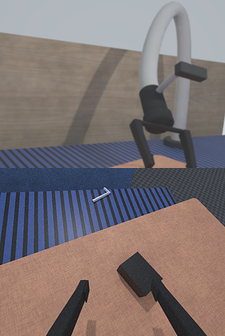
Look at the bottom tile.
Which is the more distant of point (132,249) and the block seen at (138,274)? Point (132,249).
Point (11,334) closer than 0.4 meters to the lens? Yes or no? Yes.
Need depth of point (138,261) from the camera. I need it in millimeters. Approx. 228 millimeters.
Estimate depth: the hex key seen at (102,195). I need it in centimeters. Approx. 32.4 centimeters.
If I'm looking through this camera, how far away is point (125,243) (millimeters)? Approx. 280 millimeters.
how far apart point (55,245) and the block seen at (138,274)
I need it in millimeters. Approx. 173 millimeters.
